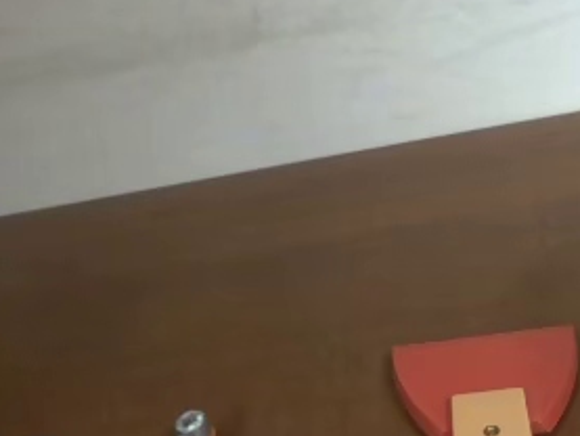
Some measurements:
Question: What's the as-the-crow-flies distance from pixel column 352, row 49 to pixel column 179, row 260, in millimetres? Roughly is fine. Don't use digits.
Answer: two hundred thirty-four millimetres

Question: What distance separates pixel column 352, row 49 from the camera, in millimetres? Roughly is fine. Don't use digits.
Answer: five hundred ninety-four millimetres

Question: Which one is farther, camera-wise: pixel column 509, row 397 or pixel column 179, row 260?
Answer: pixel column 179, row 260

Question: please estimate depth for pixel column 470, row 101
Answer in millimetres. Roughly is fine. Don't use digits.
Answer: five hundred ninety-seven millimetres

